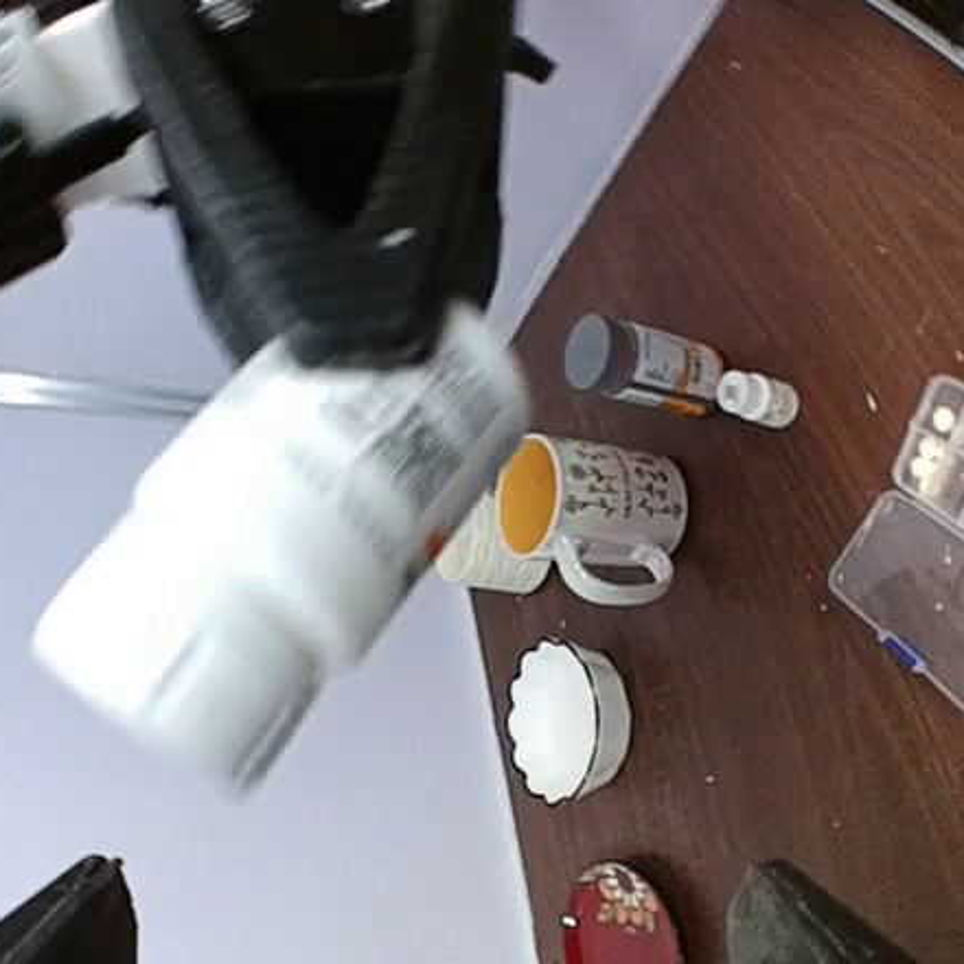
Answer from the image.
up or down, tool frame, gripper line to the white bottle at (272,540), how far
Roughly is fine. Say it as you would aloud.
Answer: Up: six centimetres
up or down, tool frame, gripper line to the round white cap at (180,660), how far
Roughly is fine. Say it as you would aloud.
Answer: Up: five centimetres
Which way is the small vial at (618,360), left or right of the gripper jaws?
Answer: Right
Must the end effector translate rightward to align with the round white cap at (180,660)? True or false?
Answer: False
